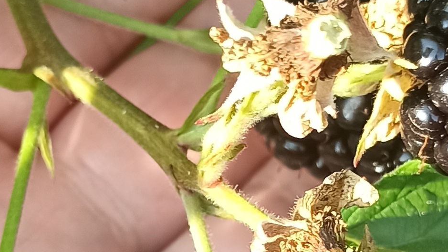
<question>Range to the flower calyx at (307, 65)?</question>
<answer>5.3 in</answer>
